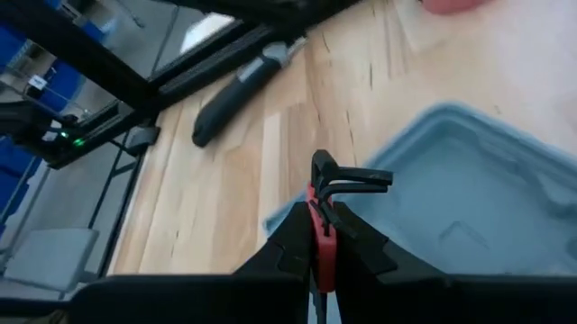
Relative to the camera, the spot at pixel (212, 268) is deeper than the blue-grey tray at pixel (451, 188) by 2.6 inches.
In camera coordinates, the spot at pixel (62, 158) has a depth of 19.8 inches.
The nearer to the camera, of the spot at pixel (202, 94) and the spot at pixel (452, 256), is the spot at pixel (452, 256).
